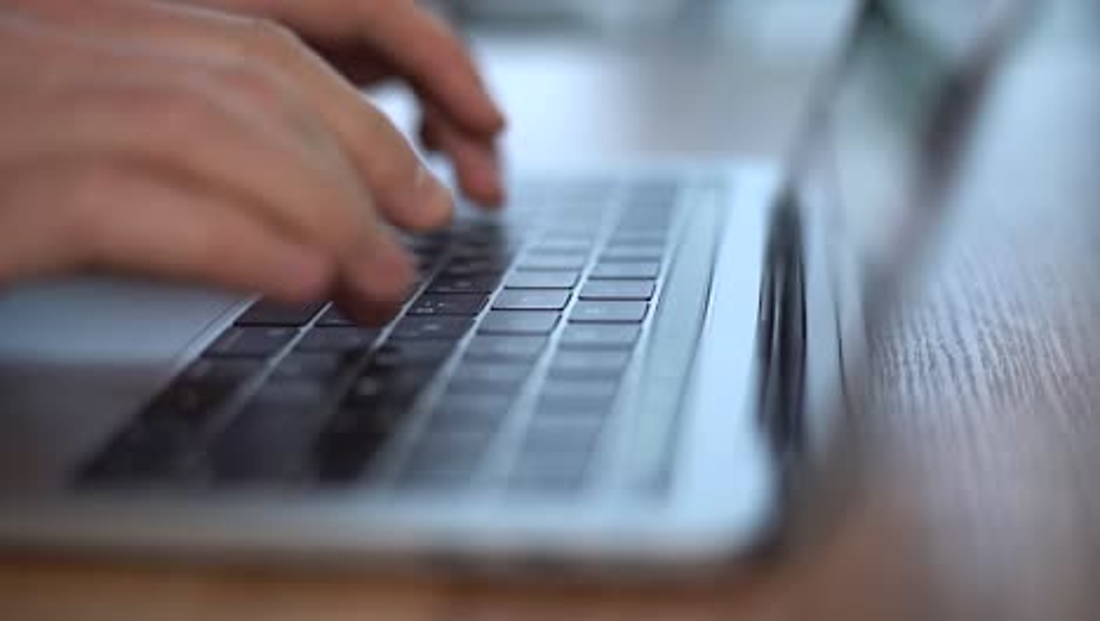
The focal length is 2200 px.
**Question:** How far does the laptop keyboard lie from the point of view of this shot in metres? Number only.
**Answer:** 0.450

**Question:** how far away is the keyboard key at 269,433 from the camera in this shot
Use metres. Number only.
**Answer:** 0.416

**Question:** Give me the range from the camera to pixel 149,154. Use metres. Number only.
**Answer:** 0.419

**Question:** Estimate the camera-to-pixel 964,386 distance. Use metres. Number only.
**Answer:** 0.461

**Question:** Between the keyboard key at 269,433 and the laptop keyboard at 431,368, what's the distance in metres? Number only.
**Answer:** 0.046

